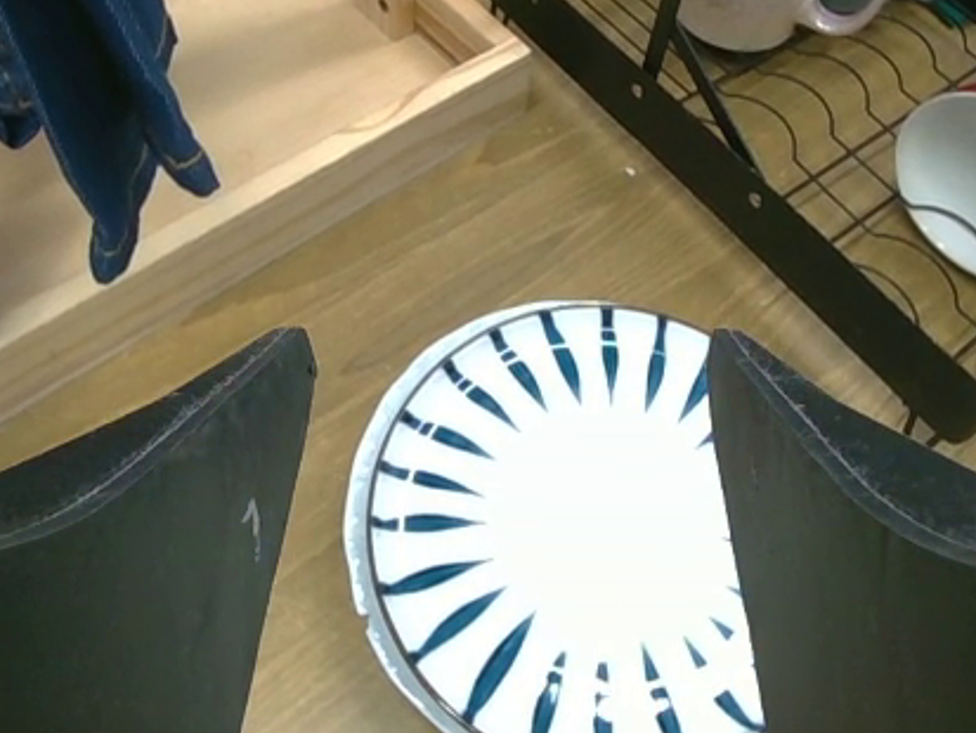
* **lateral gap from the gripper to the plate @ (554, 592) (cm; use signs: + is right):** 0.9
* **forward distance from the fingertips along the gripper's axis to the plate @ (554, 592) (cm):** 4.9
